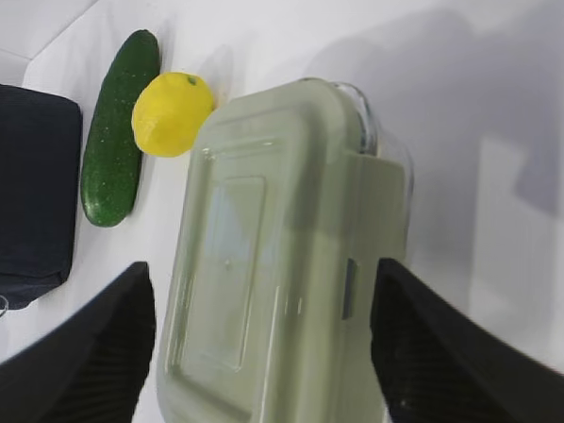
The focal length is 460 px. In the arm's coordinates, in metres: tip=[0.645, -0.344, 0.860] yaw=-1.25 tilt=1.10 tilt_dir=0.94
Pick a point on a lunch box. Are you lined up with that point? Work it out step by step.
Lunch box: pixel (280, 269)
Where the gripper would land if lowered vertically: (319, 300)
Offset right in the image ≈ -0.012 m
Offset up in the image ≈ 0.010 m
Image right, in the arm's axes = (cos(yaw), sin(yaw)) = (cos(-1.25), sin(-1.25)) = (0.315, -0.949)
Image up, in the arm's axes = (-sin(yaw), cos(yaw)) = (0.949, 0.315)
Move = offset right × image right + offset up × image up = -0.012 × (0.315, -0.949) + 0.010 × (0.949, 0.315) = (0.006, 0.015) m
New position = tip + move = (0.645, -0.344) + (0.006, 0.015) = (0.651, -0.329) m
Distance to move = √(0.006² + 0.015²) = 0.016 m
Lined up (within 0.02 m)? 0.016 < 0.02, so yes
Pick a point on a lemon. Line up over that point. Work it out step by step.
Lemon: pixel (171, 112)
Where the gripper would land if lowered vertically: (319, 300)
Offset right in the image ≈ -0.131 m
Offset up in the image ≈ 0.135 m
Image right, in the arm's axes = (cos(yaw), sin(yaw)) = (cos(-1.25), sin(-1.25)) = (0.315, -0.949)
Image up, in the arm's axes = (-sin(yaw), cos(yaw)) = (0.949, 0.315)
Move = offset right × image right + offset up × image up = -0.131 × (0.315, -0.949) + 0.135 × (0.949, 0.315) = (0.087, 0.167) m
New position = tip + move = (0.645, -0.344) + (0.087, 0.167) = (0.732, -0.177) m
Distance to move = √(0.087² + 0.167²) = 0.188 m
Lined up before the move (within 0.02 m)? 0.188 ≥ 0.02, so no
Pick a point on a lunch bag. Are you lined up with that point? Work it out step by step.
Lunch bag: pixel (12, 189)
Where the gripper would land if lowered vertically: (319, 300)
Offset right in the image ≈ -0.382 m
Offset up in the image ≈ 0.156 m
Image right, in the arm's axes = (cos(yaw), sin(yaw)) = (cos(-1.25), sin(-1.25)) = (0.315, -0.949)
Image up, in the arm's axes = (-sin(yaw), cos(yaw)) = (0.949, 0.315)
Move = offset right × image right + offset up × image up = -0.382 × (0.315, -0.949) + 0.156 × (0.949, 0.315) = (0.028, 0.412) m
New position = tip + move = (0.645, -0.344) + (0.028, 0.412) = (0.673, 0.068) m
Distance to move = √(0.028² + 0.412²) = 0.413 m
Lined up (within 0.02 m)? 0.413 ≥ 0.02, so no
